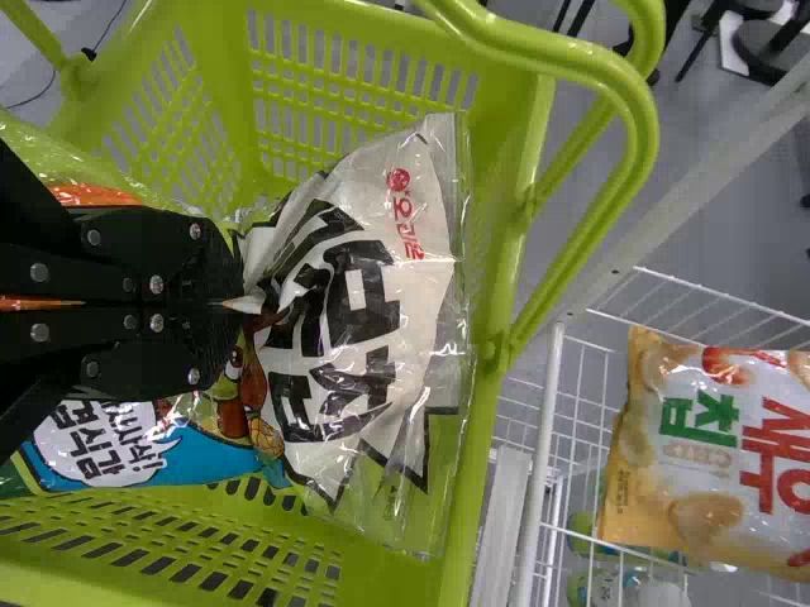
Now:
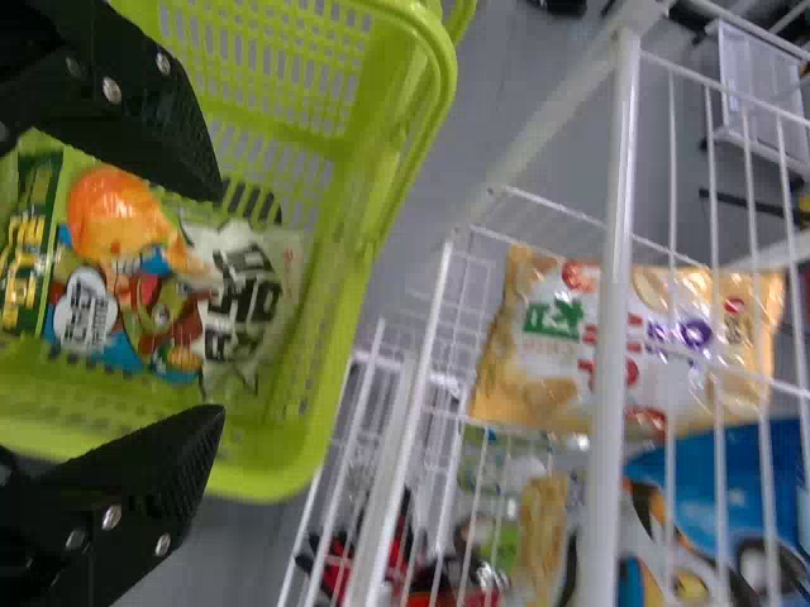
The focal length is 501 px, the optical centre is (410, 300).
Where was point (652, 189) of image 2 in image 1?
[751, 252]
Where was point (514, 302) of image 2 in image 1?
[643, 396]
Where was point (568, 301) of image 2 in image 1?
[716, 397]
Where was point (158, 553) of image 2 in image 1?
on the gripper
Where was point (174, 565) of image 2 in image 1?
out of view
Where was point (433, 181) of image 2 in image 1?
hidden
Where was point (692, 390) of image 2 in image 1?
out of view
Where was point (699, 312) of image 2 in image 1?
out of view
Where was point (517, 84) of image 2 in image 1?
[593, 154]
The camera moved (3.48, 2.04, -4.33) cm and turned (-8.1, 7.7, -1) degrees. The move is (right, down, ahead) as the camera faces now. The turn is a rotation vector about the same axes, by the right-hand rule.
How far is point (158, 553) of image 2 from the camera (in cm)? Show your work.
In image 1: it moves with the camera, so can't triangulate
Depth ≈ 12.5 cm
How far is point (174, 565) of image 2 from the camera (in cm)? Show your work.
In image 1: out of view, so can't triangulate
Depth ≈ 94.0 cm
